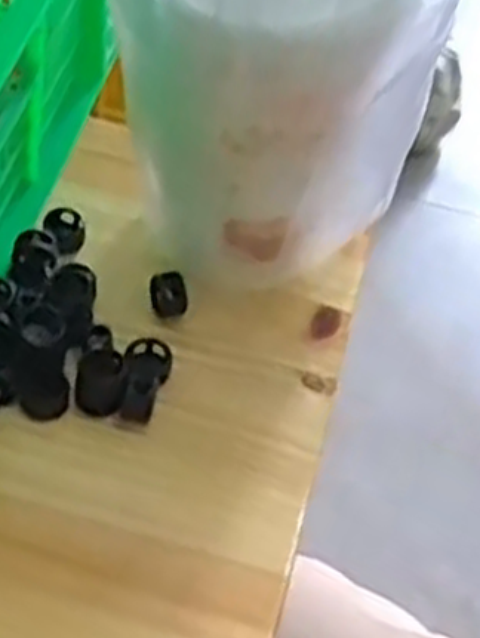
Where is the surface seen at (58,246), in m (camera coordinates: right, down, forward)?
(-0.073, -0.029, 0.456)

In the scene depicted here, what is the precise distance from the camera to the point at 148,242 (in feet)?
1.541

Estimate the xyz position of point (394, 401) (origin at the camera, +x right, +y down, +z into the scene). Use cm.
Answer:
(22.9, 12.4, 170.6)

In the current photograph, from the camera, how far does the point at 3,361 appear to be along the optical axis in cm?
40.9

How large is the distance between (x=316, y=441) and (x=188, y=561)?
73mm

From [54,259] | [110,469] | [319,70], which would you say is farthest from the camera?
[54,259]

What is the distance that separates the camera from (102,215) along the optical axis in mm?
487

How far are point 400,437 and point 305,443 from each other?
1279mm

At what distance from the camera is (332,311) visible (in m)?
0.471

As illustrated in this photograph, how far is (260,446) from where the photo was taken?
16.06 inches

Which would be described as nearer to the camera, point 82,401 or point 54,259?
point 82,401

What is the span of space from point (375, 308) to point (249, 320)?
55.29 inches

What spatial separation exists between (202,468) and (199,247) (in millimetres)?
93

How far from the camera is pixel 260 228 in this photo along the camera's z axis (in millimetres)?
428

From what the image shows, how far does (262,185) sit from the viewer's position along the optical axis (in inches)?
16.07

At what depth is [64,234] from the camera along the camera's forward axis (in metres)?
0.479

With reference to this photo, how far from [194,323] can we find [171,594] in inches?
4.65

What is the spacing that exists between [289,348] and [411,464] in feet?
4.113

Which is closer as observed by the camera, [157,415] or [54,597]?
[54,597]

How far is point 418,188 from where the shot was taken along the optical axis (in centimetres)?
263.7

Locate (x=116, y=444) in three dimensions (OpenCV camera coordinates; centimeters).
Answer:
(-4.4, 4.5, 40.3)

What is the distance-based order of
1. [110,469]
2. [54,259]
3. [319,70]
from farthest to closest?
[54,259]
[110,469]
[319,70]
